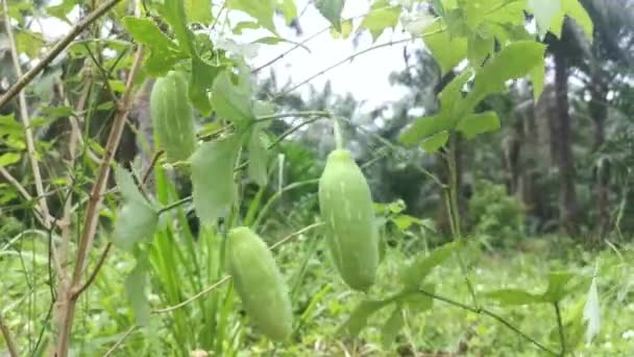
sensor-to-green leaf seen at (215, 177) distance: 495 mm
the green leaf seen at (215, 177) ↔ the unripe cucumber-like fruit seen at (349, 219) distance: 59 mm
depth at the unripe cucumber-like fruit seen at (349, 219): 472 mm
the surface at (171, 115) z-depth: 550 mm
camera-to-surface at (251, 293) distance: 501 mm
